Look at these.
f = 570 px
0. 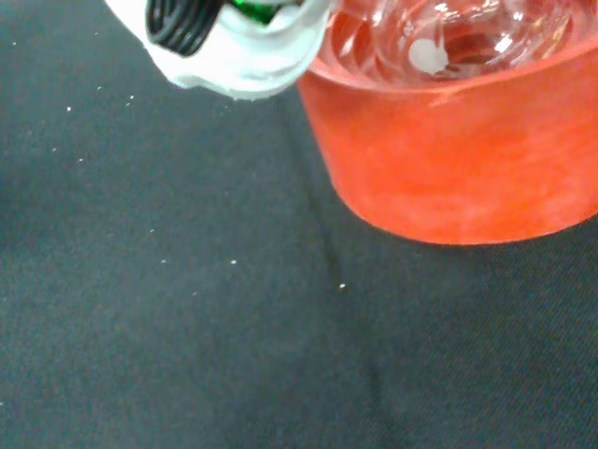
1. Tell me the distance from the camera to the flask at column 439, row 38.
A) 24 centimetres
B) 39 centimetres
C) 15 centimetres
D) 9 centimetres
C
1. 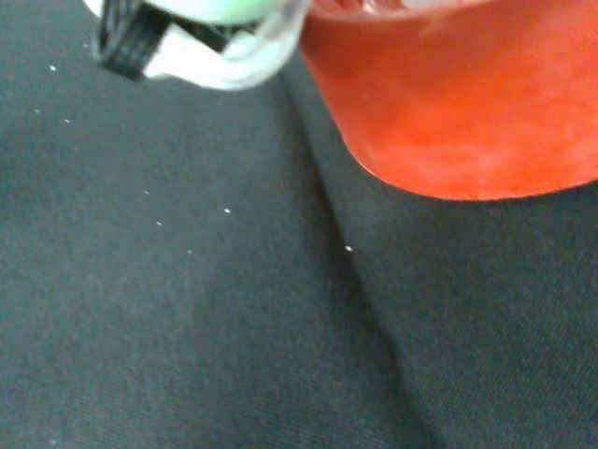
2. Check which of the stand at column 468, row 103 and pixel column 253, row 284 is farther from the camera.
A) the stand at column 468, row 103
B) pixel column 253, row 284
B
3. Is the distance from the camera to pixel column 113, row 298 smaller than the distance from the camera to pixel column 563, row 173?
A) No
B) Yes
A
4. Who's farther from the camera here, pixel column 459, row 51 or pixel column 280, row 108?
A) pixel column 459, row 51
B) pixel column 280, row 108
B
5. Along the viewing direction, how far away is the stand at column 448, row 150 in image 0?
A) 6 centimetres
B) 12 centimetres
B
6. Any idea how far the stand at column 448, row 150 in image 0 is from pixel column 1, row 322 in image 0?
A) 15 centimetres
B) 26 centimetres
A
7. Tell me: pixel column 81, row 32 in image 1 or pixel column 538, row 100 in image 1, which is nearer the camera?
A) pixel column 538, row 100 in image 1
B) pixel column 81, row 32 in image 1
A
